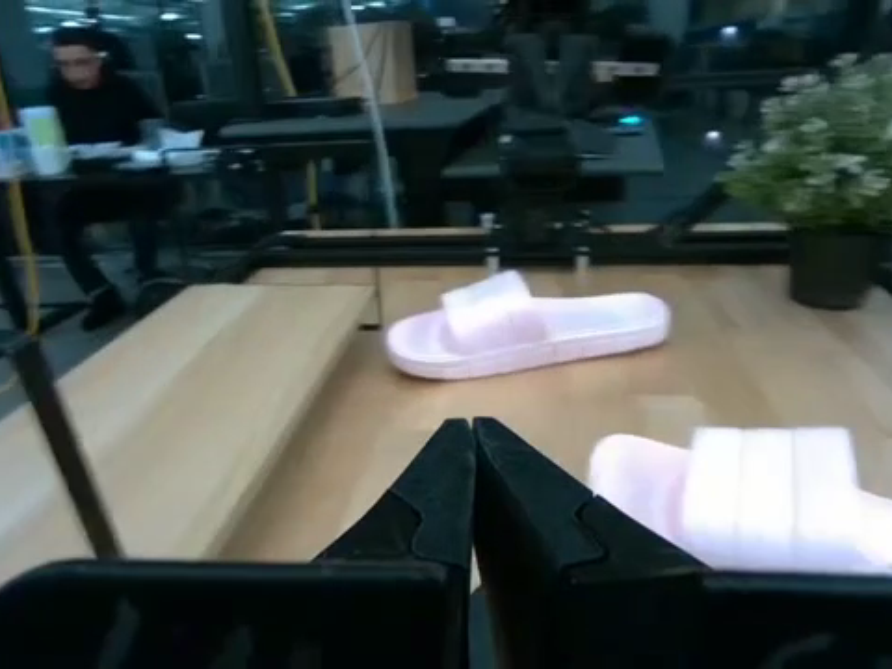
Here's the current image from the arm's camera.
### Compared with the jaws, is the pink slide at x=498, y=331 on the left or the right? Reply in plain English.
The lateral correction needed for the pink slide at x=498, y=331 is to the right.

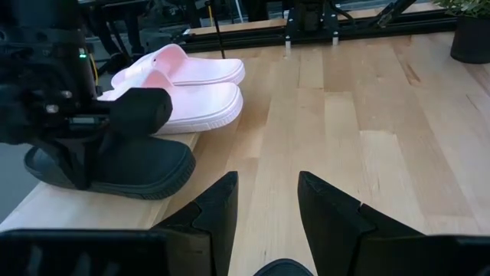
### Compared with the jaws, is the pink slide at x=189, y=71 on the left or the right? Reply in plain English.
The lateral correction needed for the pink slide at x=189, y=71 is to the left.

